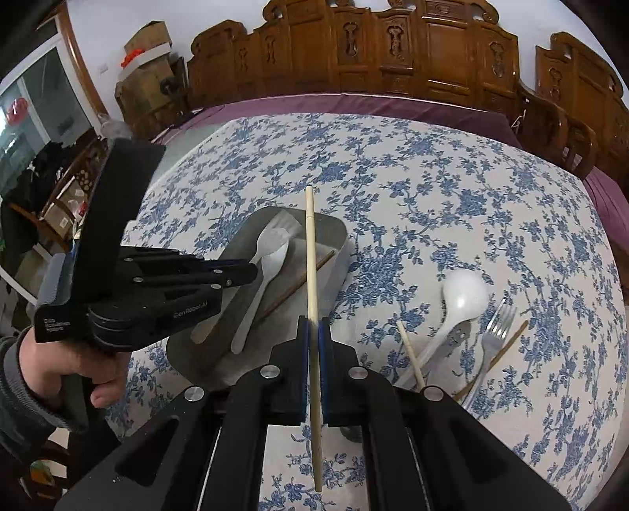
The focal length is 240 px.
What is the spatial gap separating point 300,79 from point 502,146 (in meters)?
1.122

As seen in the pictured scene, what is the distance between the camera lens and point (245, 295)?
27.4 cm

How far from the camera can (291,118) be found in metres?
0.576

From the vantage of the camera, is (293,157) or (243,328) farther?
(293,157)

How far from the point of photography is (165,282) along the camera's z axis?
0.421 feet

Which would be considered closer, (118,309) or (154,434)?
(154,434)

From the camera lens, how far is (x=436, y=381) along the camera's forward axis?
18.6cm

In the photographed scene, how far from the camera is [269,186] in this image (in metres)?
0.397

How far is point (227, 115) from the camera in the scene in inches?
43.73

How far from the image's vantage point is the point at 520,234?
0.820ft

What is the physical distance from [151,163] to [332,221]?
192mm

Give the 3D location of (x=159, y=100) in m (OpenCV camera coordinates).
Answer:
(-1.127, -1.209, 1.189)

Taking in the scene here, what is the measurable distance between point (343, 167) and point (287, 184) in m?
0.101

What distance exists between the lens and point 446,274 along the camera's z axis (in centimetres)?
24.6

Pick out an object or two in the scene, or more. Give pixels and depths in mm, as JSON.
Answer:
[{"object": "blurred white plastic fork", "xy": [281, 230], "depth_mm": 292}, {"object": "white ladle spoon", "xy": [460, 299], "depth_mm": 196}, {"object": "brown chopstick", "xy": [507, 346], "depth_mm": 182}, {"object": "grey metal tray", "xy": [334, 232], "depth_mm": 263}, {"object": "pale chopstick", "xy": [311, 283], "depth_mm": 136}]

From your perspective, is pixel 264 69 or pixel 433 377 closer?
pixel 433 377

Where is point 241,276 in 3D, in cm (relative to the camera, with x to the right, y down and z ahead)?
(-6.0, 0.9, 19.6)

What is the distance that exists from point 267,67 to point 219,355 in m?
1.520
